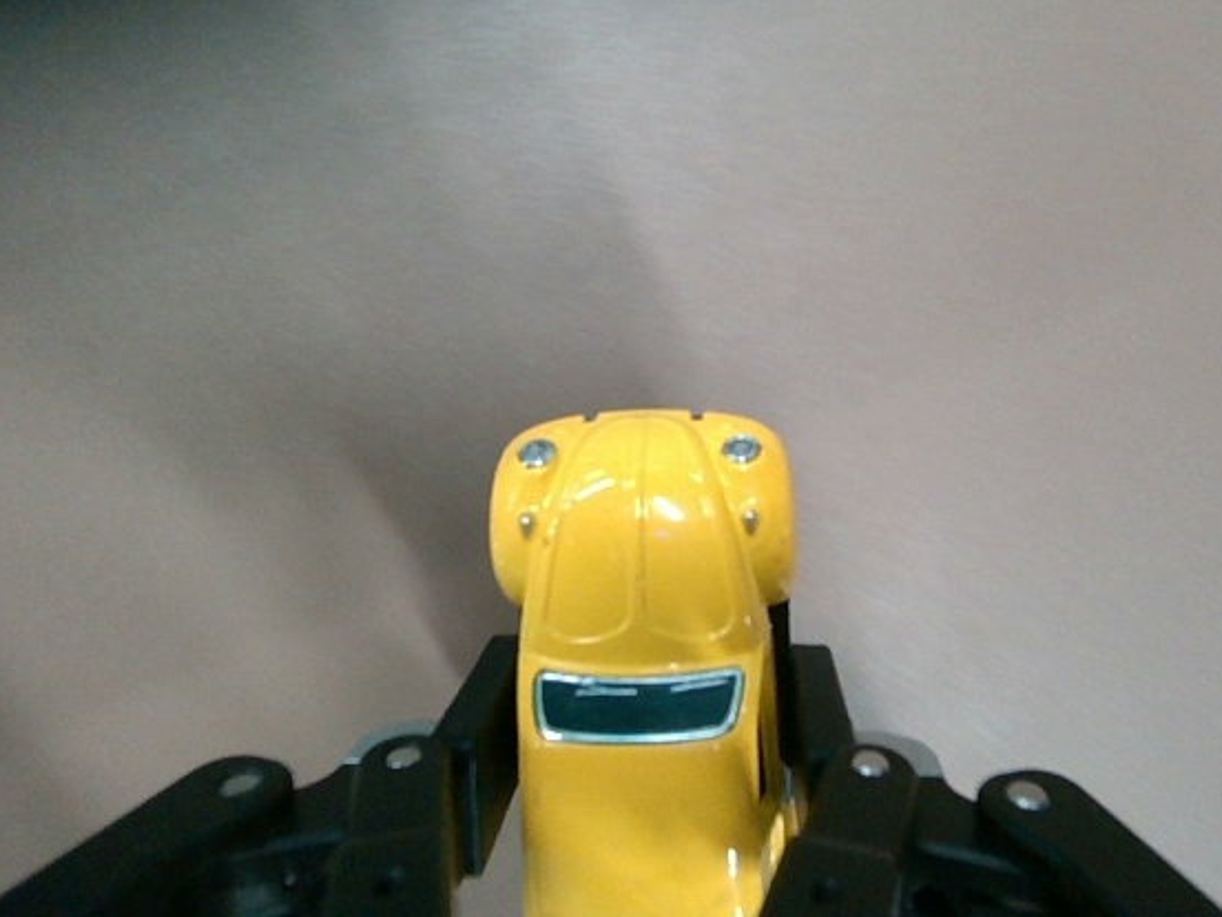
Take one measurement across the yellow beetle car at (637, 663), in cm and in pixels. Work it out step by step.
Physical size ≈ 3.8 cm
Endpoints: (518, 664), (772, 662)
Size in the image = √((772 − 518)² + (664 − 662)²) = 254 px
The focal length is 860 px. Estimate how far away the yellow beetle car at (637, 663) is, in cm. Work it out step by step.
Distance = focal length × physical size / size in the image = 860 × 3.8 / 254 = 12.9 cm
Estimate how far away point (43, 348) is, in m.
0.18
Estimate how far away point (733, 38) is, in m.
0.18
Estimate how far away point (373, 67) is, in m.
0.18
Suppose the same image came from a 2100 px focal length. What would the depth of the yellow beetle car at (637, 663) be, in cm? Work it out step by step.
Distance = focal length × physical size / size in the image = 2100 × 3.8 / 254 = 31.4 cm
